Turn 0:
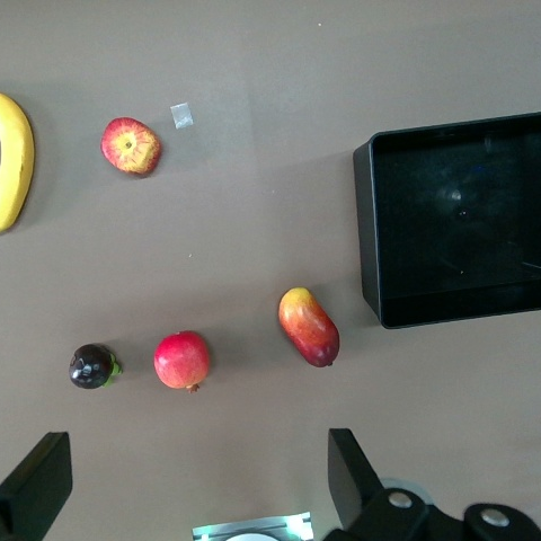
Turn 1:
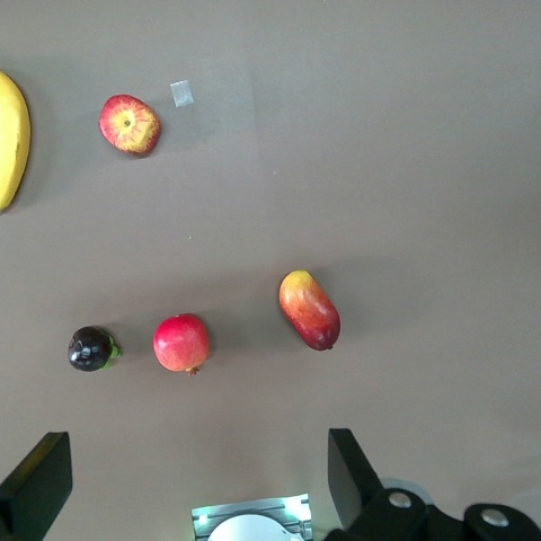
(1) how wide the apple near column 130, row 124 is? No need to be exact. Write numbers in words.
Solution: seven centimetres
